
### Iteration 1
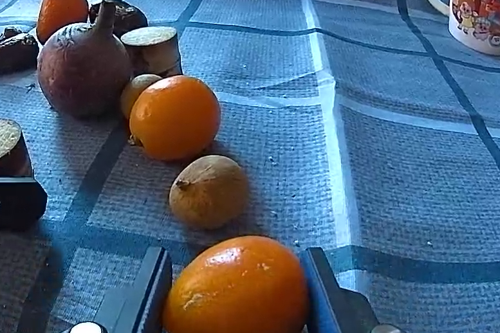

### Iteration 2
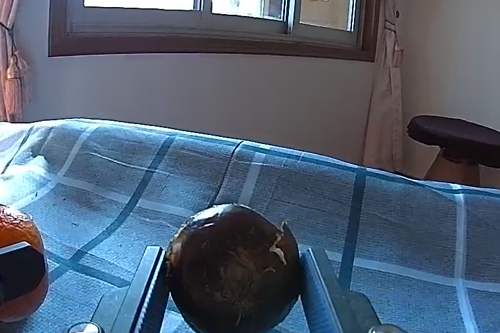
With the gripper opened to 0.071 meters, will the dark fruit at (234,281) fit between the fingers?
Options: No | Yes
Yes
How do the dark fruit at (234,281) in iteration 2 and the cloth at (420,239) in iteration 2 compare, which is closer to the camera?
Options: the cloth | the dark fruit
the dark fruit
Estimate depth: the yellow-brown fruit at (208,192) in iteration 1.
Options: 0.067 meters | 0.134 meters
0.134 meters
